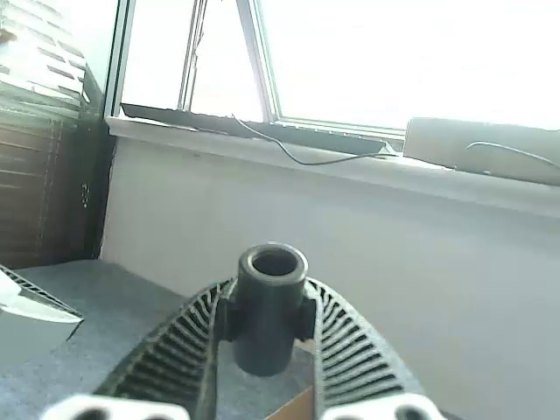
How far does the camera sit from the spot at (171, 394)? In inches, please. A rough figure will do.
3
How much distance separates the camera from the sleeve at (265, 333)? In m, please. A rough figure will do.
0.11
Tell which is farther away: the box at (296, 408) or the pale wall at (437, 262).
pale wall
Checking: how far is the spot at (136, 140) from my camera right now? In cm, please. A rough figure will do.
70
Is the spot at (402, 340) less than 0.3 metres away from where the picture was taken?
Nope.
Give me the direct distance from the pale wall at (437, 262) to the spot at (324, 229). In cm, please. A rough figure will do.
15
